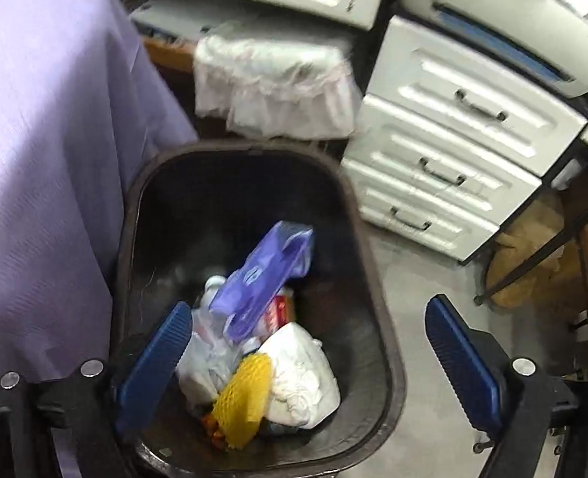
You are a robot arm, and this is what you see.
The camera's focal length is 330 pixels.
Prompt: how far is it the spot at (384, 58) to the dark brown trash bin seen at (375, 280)
[metres] Round it. Answer in JSON.
Response: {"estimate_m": 0.45}

Prompt: What depth would a depth sensor at the camera report for the spot at (110, 149)? [metres] Round it. Answer in JSON.
Response: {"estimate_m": 0.18}

Prompt: How much distance separates the camera from the dark brown trash bin seen at (375, 280)? [metres] Round it. Answer in JSON.
Response: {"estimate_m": 0.26}

Prompt: the depth at the spot at (110, 97)? [metres] Round it. Answer in JSON.
Response: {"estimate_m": 0.17}

Prompt: Is the spot at (384, 58) set back farther from the camera than the spot at (451, 424)? Answer in JSON.
Response: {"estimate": false}

